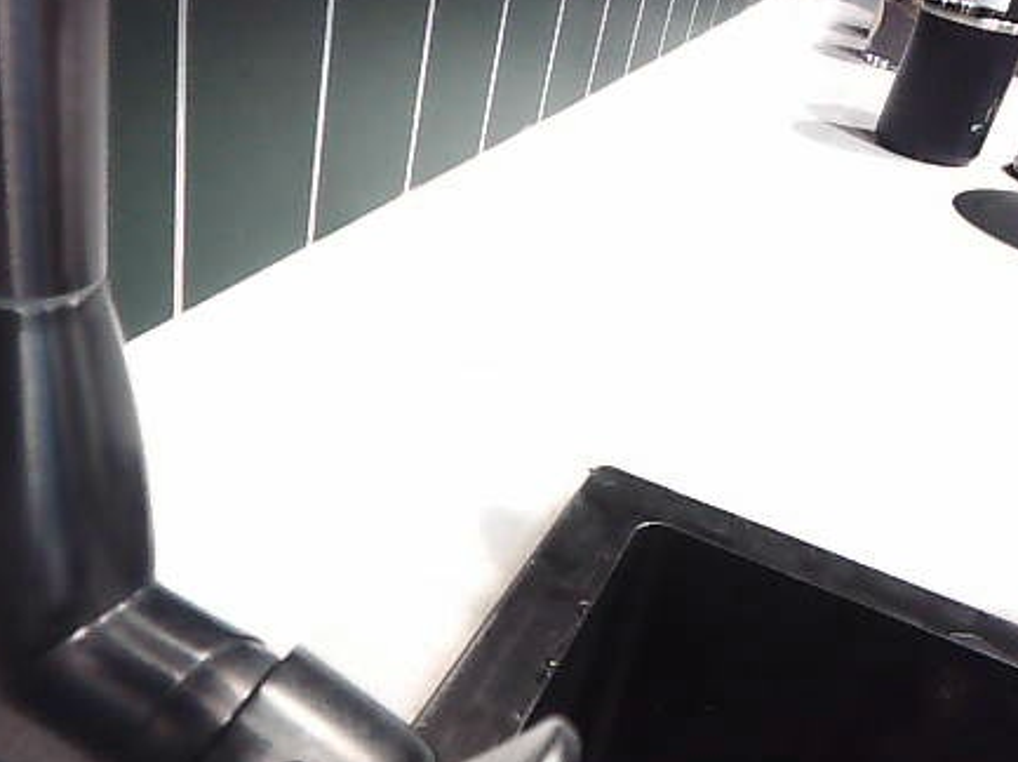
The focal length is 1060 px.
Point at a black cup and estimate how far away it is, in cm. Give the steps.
Position in the image: (965, 52)
Edge pixels: (901, 65), (1001, 102)
Apparent size = sqrt((1001 - 901)^2 + (102 - 65)^2) = 107 px
Physical size: about 7.9 cm
Distance = focal length * physical size / apparent size = 1060 * 7.9 / 107 = 78.3 cm
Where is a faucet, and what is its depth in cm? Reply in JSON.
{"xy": [85, 711], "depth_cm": 16.0}
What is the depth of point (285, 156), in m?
0.35
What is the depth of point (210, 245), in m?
0.33
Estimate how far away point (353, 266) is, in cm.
40.0
